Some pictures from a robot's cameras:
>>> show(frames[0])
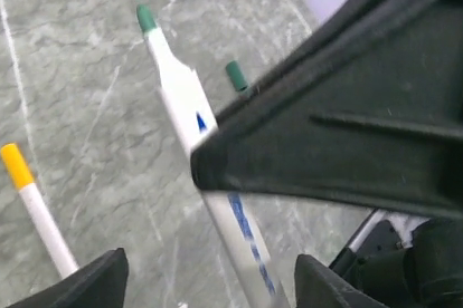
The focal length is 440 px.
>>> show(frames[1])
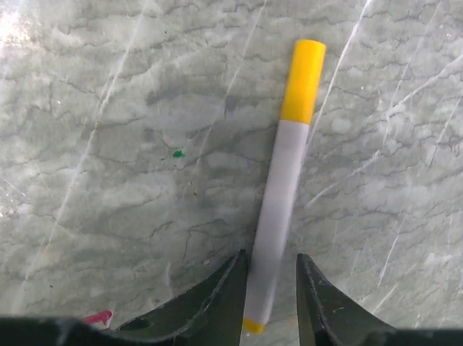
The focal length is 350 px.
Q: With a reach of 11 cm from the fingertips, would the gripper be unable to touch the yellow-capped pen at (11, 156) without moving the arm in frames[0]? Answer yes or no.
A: Yes.
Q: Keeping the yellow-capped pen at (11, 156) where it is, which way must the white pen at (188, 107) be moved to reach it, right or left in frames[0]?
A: Left.
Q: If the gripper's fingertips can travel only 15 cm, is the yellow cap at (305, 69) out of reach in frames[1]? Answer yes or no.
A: No.
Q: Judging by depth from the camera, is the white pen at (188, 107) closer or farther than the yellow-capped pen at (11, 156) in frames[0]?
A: Closer.
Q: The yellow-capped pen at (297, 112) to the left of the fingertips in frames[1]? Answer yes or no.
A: No.
